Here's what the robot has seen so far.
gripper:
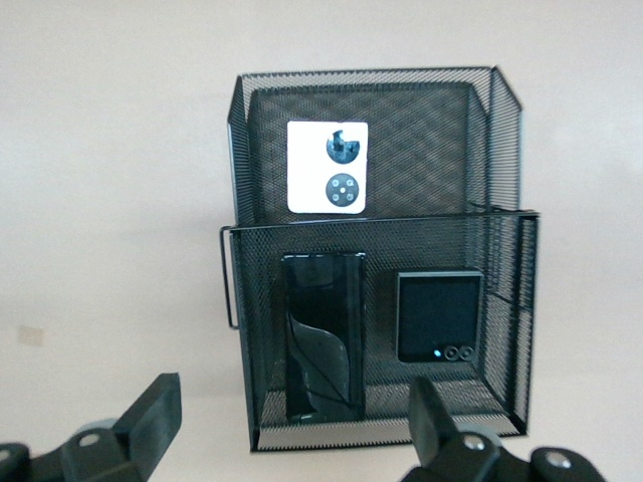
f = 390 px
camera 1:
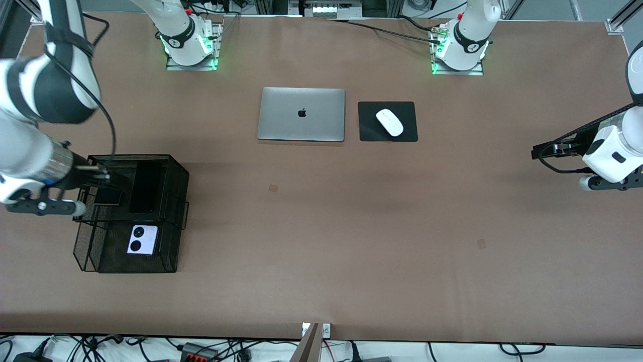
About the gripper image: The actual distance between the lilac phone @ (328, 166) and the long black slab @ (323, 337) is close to 15.7cm.
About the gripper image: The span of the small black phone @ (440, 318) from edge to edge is 7.2cm.
